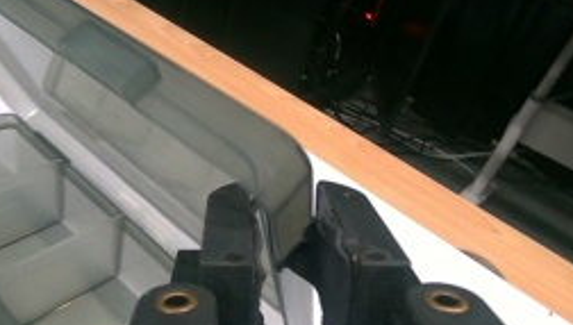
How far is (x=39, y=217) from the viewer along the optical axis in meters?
0.243

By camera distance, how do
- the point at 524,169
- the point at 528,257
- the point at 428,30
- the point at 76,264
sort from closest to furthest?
the point at 76,264 < the point at 528,257 < the point at 428,30 < the point at 524,169

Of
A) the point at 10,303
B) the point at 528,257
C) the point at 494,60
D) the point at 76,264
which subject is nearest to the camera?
the point at 10,303

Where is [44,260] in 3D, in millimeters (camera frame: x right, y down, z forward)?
(-99, 40, 192)

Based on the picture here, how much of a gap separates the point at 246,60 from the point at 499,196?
0.979 m

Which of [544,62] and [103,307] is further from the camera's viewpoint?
[544,62]

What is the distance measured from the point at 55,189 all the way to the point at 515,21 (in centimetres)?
176.3

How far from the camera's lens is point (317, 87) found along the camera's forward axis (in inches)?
72.43

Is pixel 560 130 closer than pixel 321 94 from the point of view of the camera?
Yes

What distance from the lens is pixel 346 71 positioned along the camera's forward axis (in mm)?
2016

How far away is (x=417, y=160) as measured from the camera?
5.995ft

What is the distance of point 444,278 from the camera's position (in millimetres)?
313

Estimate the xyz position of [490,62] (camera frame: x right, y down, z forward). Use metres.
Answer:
(0.693, -0.341, 1.786)

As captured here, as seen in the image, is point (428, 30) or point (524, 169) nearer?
point (428, 30)

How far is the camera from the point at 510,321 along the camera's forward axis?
299mm

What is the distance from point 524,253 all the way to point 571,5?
72.7 centimetres

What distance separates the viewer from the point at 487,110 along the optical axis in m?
1.861

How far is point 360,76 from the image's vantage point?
206.2 cm

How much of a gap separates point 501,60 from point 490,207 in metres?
0.506

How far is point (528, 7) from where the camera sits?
168.0cm

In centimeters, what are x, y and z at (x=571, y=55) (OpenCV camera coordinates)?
(74.9, -28.0, 139.2)

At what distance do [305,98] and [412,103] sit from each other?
0.473 m

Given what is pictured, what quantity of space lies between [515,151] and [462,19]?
522mm
